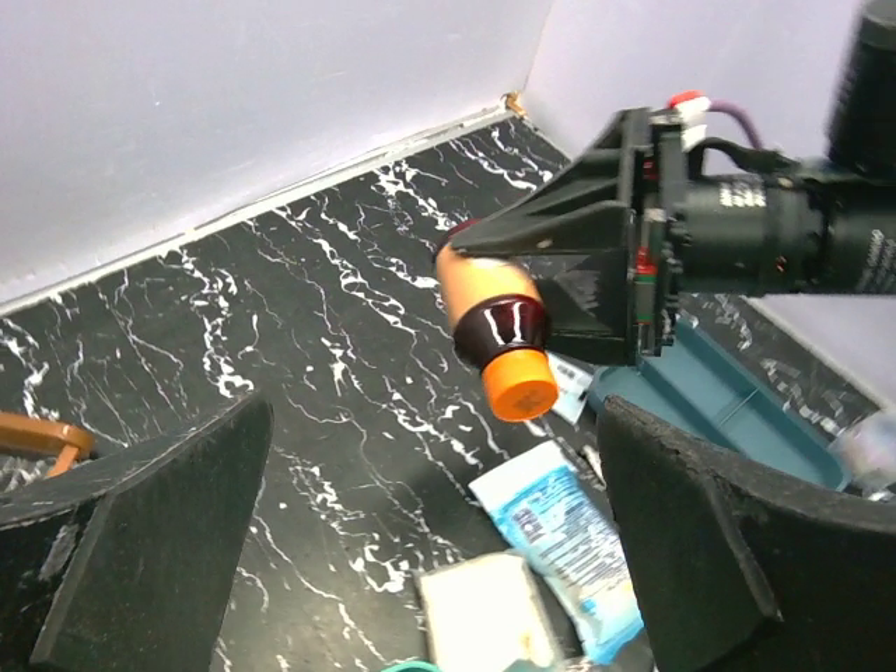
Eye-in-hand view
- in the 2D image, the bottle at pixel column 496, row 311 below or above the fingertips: Above
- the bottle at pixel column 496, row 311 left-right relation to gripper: Right
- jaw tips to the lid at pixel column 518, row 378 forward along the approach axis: 4.4 centimeters
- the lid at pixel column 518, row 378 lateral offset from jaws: Right by 3.3 centimeters
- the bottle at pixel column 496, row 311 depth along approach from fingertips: 7.3 centimeters
